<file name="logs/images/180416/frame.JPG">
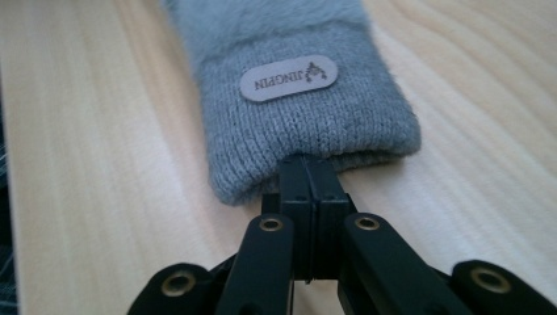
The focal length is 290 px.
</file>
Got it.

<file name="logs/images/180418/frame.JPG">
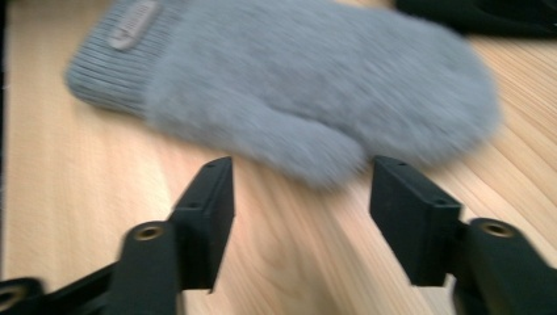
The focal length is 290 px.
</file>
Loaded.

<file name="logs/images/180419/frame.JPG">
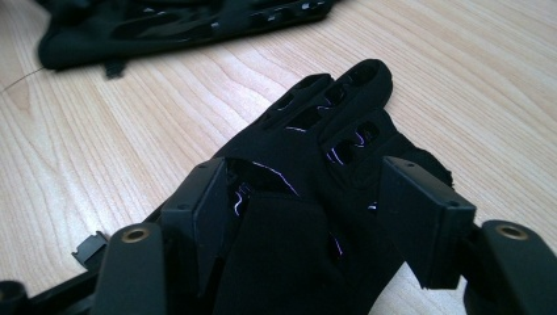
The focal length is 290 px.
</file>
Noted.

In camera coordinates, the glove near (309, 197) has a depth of 12.3 centimetres.
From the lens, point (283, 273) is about 10.5 centimetres away.
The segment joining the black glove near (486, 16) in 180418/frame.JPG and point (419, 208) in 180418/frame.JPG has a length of 16.0 centimetres.
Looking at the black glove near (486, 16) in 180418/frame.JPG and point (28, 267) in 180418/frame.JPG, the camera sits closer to point (28, 267) in 180418/frame.JPG.
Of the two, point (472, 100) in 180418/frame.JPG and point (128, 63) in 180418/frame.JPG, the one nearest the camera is point (472, 100) in 180418/frame.JPG.
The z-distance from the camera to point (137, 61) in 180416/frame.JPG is 16.9 centimetres.
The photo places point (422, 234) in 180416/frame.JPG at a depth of 11.2 centimetres.
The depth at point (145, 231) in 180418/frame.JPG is 6.4 centimetres.
